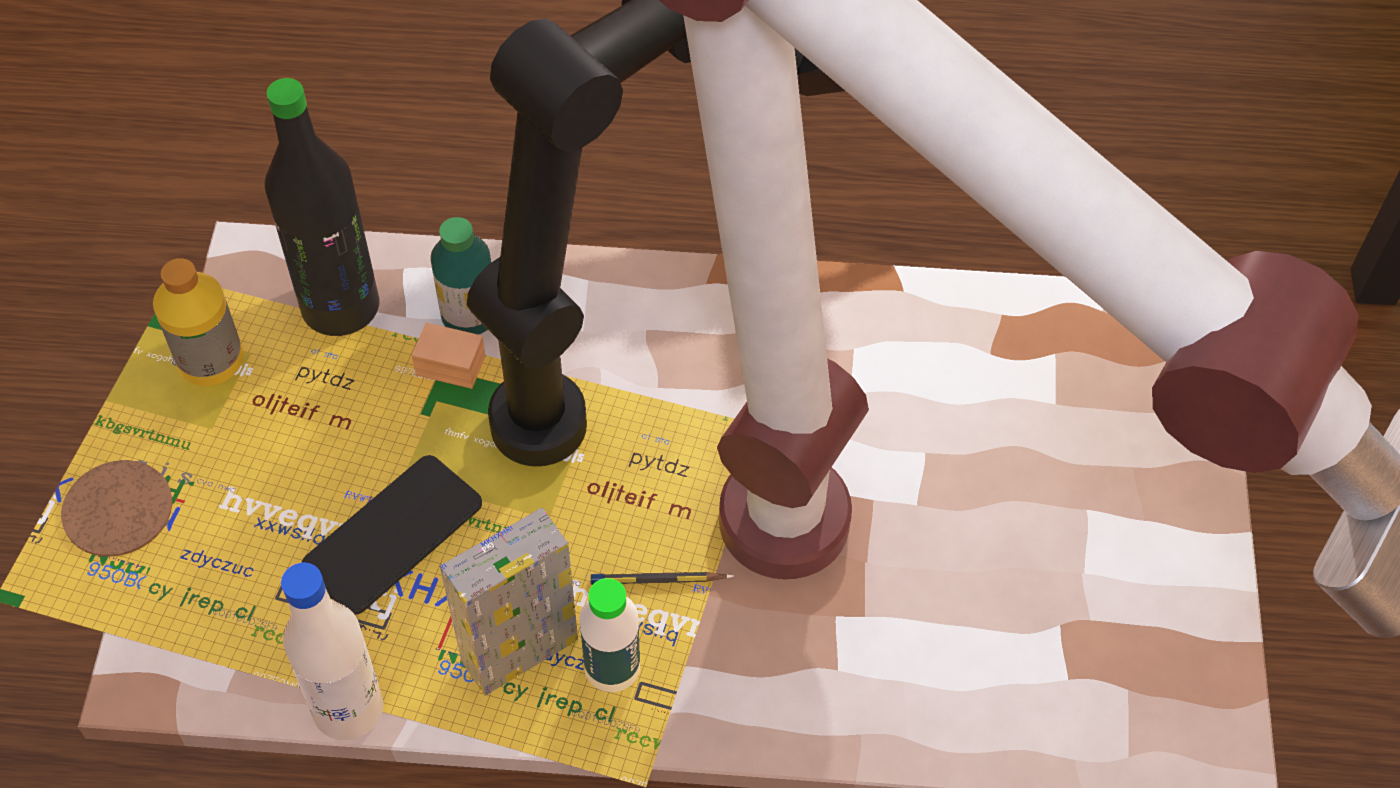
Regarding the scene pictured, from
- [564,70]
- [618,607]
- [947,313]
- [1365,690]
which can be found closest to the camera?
[564,70]

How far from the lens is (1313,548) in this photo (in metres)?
2.34

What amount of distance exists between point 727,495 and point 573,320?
218 mm

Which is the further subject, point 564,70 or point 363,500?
point 363,500

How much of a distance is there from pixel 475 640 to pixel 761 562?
27.2 cm

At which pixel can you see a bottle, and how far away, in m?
(458, 273), 1.700 m

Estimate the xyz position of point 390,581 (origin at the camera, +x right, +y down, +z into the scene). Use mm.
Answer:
(-270, 164, 1625)

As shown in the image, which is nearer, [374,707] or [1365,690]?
[374,707]

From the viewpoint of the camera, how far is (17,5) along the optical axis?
283.3 centimetres

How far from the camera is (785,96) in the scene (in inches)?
47.65

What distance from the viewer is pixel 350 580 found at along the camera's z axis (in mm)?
1625

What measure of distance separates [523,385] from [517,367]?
1.08 inches

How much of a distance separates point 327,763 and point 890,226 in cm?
106.6

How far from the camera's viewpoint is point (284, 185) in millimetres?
1608

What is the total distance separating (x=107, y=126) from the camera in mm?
2703

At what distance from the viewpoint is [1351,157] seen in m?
2.69

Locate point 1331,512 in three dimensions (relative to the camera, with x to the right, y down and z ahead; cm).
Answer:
(80.5, 15.1, 237.2)

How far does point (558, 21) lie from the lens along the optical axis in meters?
2.83
